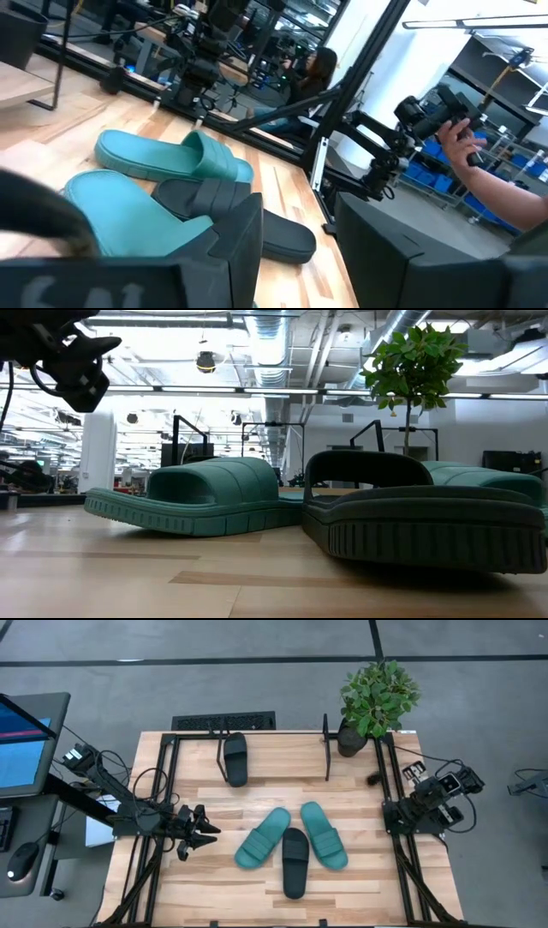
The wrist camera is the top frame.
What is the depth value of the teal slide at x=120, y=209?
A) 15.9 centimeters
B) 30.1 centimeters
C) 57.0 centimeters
B
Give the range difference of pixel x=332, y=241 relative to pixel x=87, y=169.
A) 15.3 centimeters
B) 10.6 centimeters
A
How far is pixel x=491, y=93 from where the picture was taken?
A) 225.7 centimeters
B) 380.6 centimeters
B
